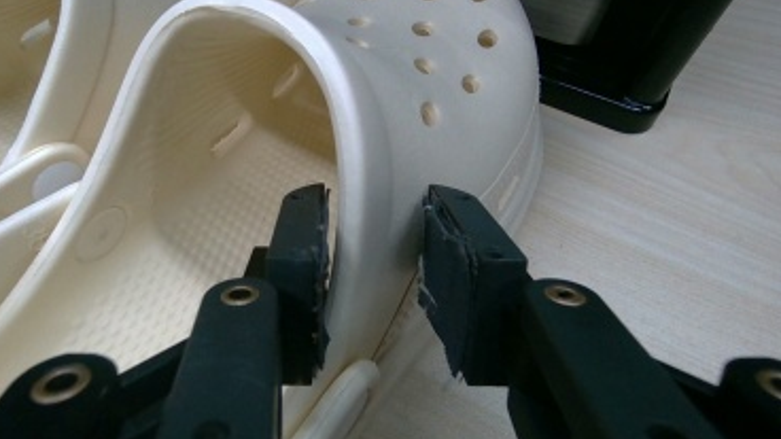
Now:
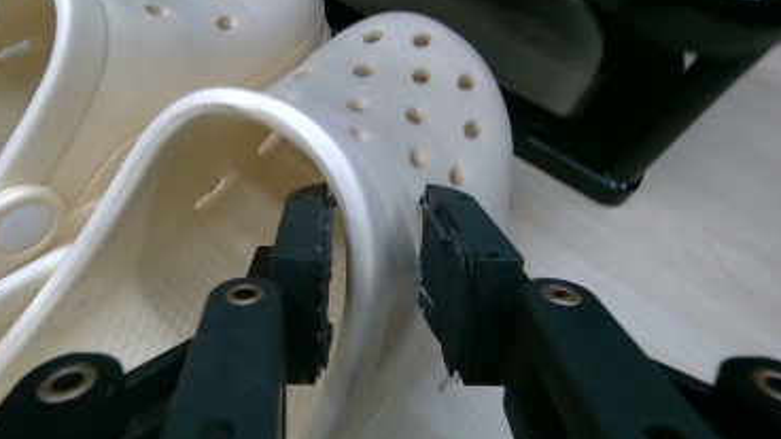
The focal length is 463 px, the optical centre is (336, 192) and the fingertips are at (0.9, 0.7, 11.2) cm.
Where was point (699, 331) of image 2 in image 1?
[754, 254]
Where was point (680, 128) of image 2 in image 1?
[702, 29]
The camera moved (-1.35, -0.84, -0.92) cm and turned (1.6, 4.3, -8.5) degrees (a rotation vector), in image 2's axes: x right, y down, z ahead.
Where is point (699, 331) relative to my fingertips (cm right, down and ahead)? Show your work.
Match in image 1: (754, 254)
Lens distortion: small
With the camera's turn undone = (754, 254) rotated by (-1.6, -4.3, 8.5) degrees = (683, 318)
Shift in x = 683 − 699 = -16 px
Pixels from centre = 683 − 336 = 347 px
Depth = (focal length × move right − pixels from centre × move ahead) / shift = (463 × (-1.35) − 347 × (-0.92)) / (-16) = (-625.05 − (-319.24)) / (-16) = -305.81 / (-16) = 19.1 cm
Right of the camera = (x − centre x) × depth / focal length = (699 − 336) × 19.1 / 463 = 15.0 cm
Down from the camera = (y − centre y) × depth / focal length = (331 − 192) × 19.1 / 463 = 5.7 cm
From the fingertips = (right, down, depth) − fingertips = (15.0, 5.7, 19.1) − (0.9, 0.7, 11.2) = (14.1, 5.0, 7.9) cm
Between the fingers? no
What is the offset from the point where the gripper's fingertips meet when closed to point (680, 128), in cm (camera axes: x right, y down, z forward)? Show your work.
Match in image 1: (702, 29)
Lens distortion: small
With the camera's turn undone = (702, 29) rotated by (-1.6, -4.3, 8.5) degrees = (664, 102)
Shift in y = 102 − 128 = -26 px
Pixels from centre = 102 − 192 = -90 px
Depth = (focal length × move down − pixels from centre × move ahead) / shift = (463 × (-0.84) − (-90) × (-0.92)) / (-26) = (-388.92 − 82.8) / (-26) = -471.72 / (-26) = 18.1 cm
Right of the camera ≈ 13.6 cm
Down from the camera ≈ -2.6 cm
From the fingertips = (right, down, depth) − fingertips = (13.6, -2.6, 18.1) − (0.9, 0.7, 11.2) = (12.7, -3.3, 6.9) cm
Between the fingers? no
